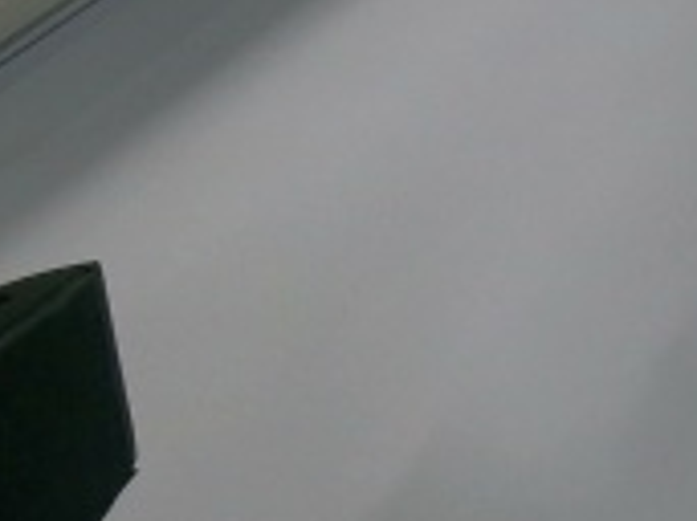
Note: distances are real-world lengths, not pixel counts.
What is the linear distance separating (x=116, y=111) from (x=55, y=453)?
12.8cm

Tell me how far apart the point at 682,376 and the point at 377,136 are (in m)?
0.081

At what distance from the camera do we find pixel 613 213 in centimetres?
16.8

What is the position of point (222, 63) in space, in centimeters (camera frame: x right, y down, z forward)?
(-2.7, -4.4, 20.7)

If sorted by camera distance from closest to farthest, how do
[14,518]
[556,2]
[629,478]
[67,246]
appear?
[14,518]
[629,478]
[67,246]
[556,2]

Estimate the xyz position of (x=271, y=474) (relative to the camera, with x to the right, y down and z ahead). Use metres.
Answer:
(-0.012, 0.035, 0.147)

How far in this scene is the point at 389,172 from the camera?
18.2cm

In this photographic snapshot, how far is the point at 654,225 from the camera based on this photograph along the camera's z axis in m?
0.165

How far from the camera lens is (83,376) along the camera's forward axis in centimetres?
9.2

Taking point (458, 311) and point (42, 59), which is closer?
point (458, 311)

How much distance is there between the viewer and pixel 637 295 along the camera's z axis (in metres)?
0.156

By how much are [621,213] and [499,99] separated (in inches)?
1.54

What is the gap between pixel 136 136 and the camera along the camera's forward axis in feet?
0.648

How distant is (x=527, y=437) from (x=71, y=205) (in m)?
0.103

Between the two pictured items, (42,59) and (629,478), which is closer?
(629,478)

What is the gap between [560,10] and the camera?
0.203 meters

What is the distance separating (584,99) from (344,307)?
7.0 centimetres

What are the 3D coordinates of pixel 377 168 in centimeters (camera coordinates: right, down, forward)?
(0.7, -1.8, 18.3)

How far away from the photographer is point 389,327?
0.161 meters

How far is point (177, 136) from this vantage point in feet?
0.643

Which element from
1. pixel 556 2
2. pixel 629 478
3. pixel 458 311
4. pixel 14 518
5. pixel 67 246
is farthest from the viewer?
pixel 556 2

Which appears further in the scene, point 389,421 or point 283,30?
point 283,30

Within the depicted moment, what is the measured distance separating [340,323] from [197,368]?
0.086 ft
